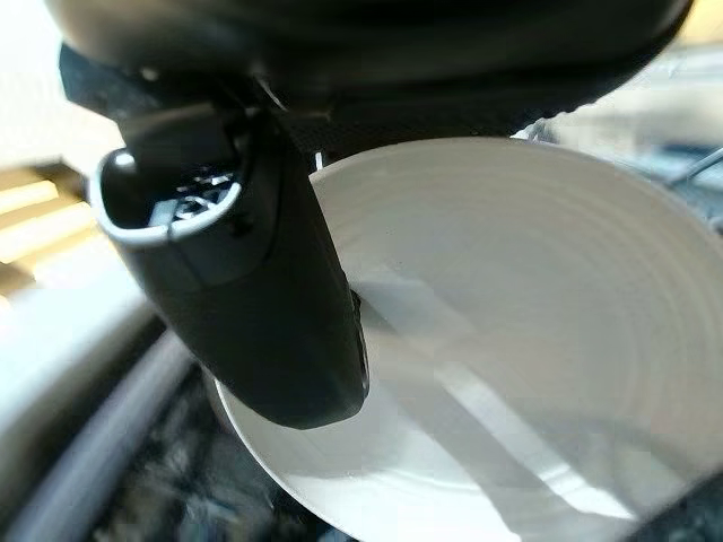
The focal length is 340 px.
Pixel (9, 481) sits 15 cm from the camera.
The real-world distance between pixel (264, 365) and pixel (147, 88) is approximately 5 cm.
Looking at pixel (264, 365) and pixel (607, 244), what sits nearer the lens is pixel (264, 365).
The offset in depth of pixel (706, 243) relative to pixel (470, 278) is -4 cm.
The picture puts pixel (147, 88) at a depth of 5 cm.
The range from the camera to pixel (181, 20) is 4 cm.
